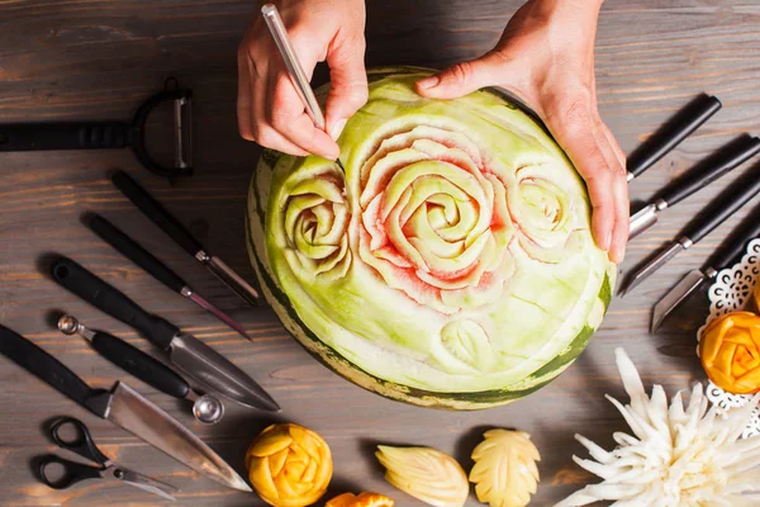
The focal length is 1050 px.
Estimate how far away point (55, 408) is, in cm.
82.5
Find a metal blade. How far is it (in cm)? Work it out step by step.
Location: (167, 435)
Edge pixels: (107, 394), (248, 491)
Apparent size = sqrt((248 - 107)^2 + (491 - 394)^2) = 171 px
Actual size ≈ 13.2 cm
Distance = focal length * actual size / apparent size = 1050 * 13.2 / 171 = 81.1 cm
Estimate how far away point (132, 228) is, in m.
0.819
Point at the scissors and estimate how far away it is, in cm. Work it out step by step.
Location: (95, 456)
Edge pixels: (51, 436), (175, 498)
Apparent size = sqrt((175 - 51)^2 + (498 - 436)^2) = 139 px
Actual size ≈ 10.7 cm
Distance = focal length * actual size / apparent size = 1050 * 10.7 / 139 = 80.8 cm
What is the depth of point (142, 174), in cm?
81.6
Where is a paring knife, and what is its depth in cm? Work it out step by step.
Location: (165, 339)
Edge pixels: (53, 263), (279, 410)
Apparent size = sqrt((279 - 53)^2 + (410 - 263)^2) = 270 px
Actual size ≈ 20.5 cm
Distance = focal length * actual size / apparent size = 1050 * 20.5 / 270 = 79.7 cm
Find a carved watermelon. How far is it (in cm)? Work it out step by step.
Location: (433, 250)
Edge pixels: (251, 186), (606, 308)
Apparent size = sqrt((606 - 251)^2 + (308 - 186)^2) = 375 px
Actual size ≈ 23.1 cm
Distance = focal length * actual size / apparent size = 1050 * 23.1 / 375 = 64.7 cm
